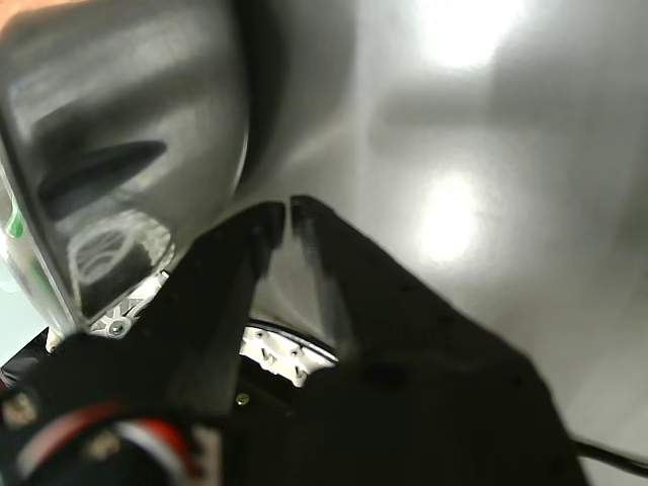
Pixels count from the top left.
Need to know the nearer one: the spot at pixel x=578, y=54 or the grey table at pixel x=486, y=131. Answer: spot at pixel x=578, y=54
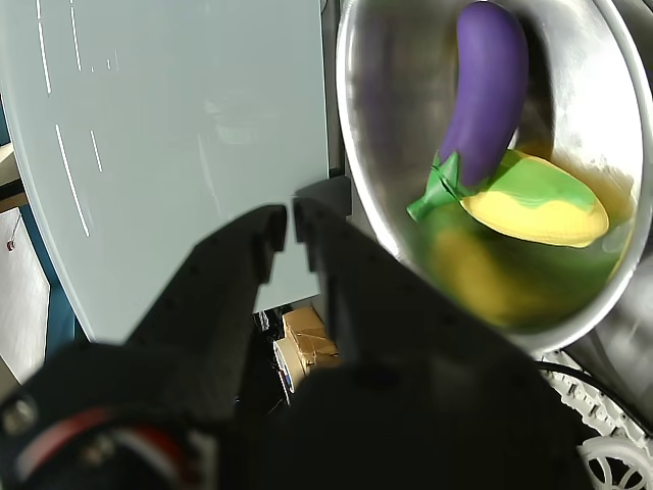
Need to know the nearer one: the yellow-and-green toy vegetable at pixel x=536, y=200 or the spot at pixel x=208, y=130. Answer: yellow-and-green toy vegetable at pixel x=536, y=200
